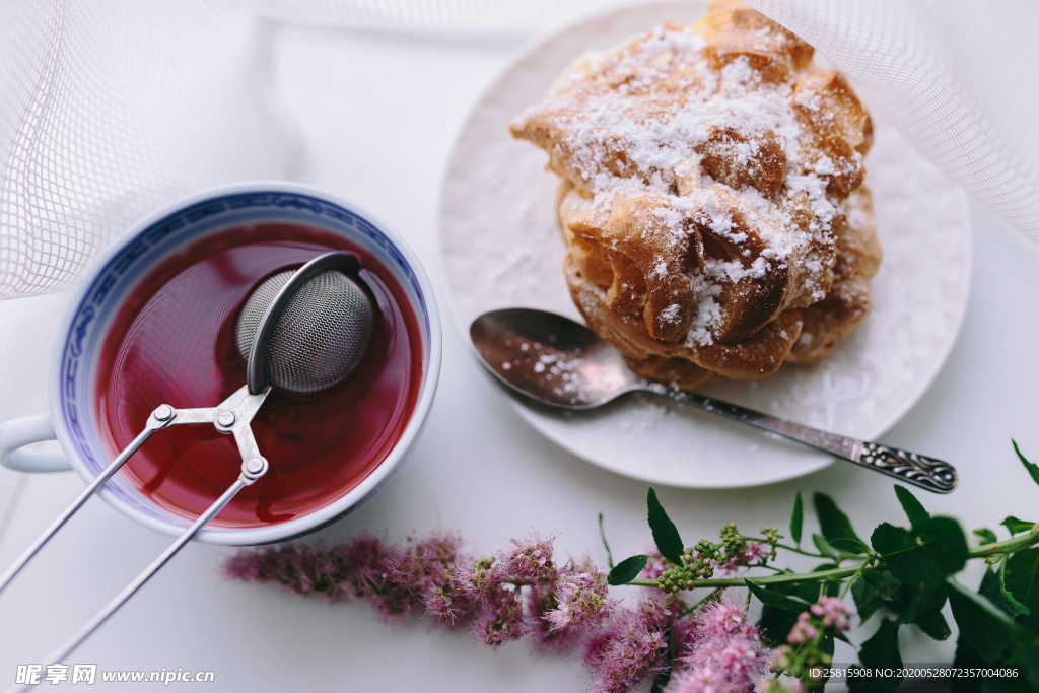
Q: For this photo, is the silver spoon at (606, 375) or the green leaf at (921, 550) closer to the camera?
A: The green leaf
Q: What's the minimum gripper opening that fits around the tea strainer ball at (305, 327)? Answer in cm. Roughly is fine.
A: ~4 cm
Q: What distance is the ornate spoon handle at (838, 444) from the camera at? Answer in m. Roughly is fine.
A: ~0.31 m
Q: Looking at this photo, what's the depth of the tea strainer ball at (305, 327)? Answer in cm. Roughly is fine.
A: ~29 cm
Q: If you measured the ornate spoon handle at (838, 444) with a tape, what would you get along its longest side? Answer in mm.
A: ~87 mm
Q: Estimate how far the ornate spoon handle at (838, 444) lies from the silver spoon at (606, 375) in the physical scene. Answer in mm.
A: ~67 mm
